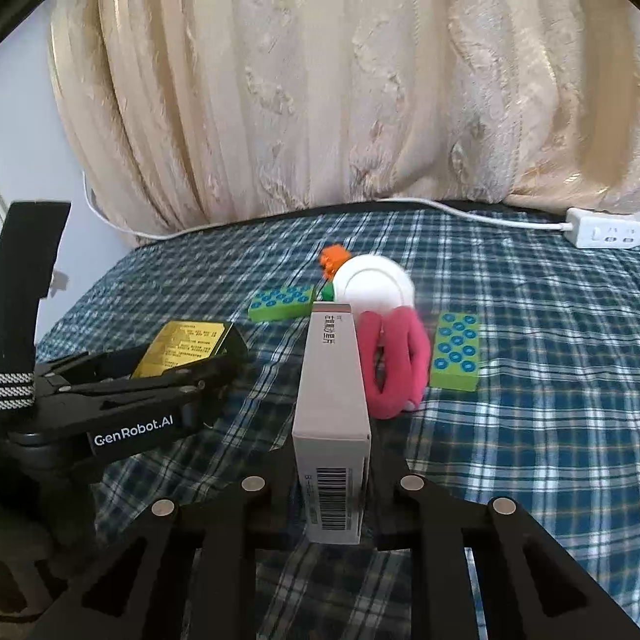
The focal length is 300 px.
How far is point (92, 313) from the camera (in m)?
0.426
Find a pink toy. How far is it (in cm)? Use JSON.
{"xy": [396, 365], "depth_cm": 17.4}
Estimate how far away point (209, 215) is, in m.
0.573
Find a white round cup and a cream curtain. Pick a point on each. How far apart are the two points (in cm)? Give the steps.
White round cup: pixel (373, 286), depth ≈ 19.8 cm
Cream curtain: pixel (334, 99), depth ≈ 33.8 cm
Difference in the image plane ≈ 32.7 cm
Depth difference = 33.8 - 19.8 = 14.0 cm
Total distance = √(difference in the image plane² + depth difference²) = √(32.7² + 14.0²) = 35.6 cm
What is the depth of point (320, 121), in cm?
37.2
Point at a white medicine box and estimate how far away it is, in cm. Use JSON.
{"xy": [332, 394], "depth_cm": 9.7}
